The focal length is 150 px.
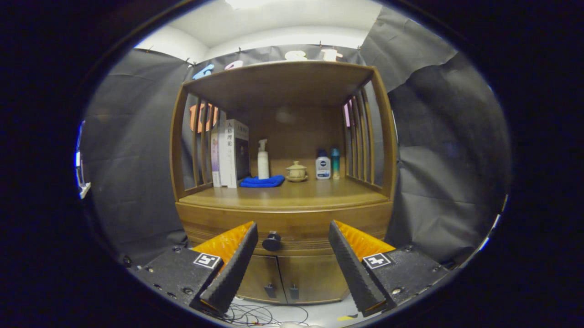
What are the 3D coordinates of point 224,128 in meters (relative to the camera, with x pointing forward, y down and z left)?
(0.439, -0.148, 0.241)

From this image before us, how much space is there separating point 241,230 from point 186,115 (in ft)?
4.187

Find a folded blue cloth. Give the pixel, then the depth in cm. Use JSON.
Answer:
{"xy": [262, 181], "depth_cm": 46.7}

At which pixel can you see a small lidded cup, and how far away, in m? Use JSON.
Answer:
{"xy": [296, 171], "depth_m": 0.530}

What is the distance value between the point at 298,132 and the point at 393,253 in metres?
0.579

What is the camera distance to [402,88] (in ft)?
1.902

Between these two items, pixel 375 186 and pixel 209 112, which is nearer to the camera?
pixel 375 186

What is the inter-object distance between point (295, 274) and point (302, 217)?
0.198 meters

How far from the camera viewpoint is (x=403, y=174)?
69.9cm

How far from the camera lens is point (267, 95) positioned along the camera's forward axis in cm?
44.6

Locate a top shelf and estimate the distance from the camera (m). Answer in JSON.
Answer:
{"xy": [283, 79], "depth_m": 0.340}

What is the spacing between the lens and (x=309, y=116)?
58.5 cm

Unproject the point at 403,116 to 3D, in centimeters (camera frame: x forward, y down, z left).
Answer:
(67.5, -35.2, -66.2)

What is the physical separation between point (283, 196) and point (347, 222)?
0.555 ft

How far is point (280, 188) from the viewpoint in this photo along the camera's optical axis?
448 mm

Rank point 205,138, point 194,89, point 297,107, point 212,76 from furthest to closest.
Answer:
point 297,107, point 205,138, point 194,89, point 212,76

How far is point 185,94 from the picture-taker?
28.2 cm

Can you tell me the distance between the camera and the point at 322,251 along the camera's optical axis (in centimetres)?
26.8

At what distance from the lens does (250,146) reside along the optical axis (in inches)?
23.60

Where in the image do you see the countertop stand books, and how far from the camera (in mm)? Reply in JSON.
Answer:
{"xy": [230, 152], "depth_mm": 444}

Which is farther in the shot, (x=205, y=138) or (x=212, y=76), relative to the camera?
(x=205, y=138)
